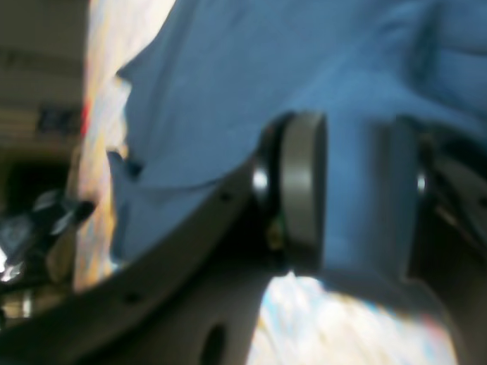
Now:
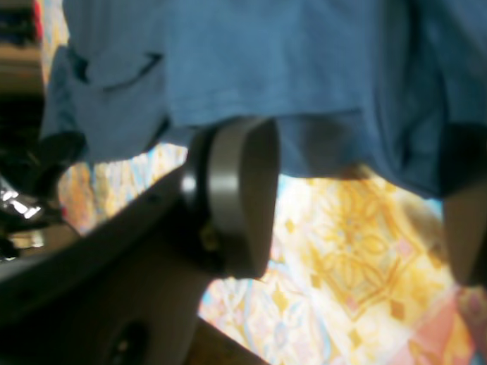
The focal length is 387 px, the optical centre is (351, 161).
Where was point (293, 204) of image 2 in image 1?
[305, 353]
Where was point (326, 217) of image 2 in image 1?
out of view
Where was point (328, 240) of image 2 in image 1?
out of view
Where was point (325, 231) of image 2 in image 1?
out of view
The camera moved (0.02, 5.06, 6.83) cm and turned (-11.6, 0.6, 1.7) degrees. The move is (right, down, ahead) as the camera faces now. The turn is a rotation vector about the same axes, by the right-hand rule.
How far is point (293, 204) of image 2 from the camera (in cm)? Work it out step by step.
In image 1: (305, 353)
Lens distortion: small
With the camera's turn undone = (305, 353) rotated by (11.6, -0.6, -1.7) degrees = (309, 265)
Shift in y = 265 - 204 = 61 px
Pixels from centre = 265 - 161 = 104 px
Depth = (focal length * move down - pixels from centre * move ahead) / shift = (387 * 5.06 - 104 * 6.83) / 61 = (1958.22 - 710.32) / 61 = 1247.9 / 61 = 20.5 cm
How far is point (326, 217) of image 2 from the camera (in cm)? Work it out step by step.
In image 1: out of view, so can't triangulate
Estimated depth ~ 18.6 cm
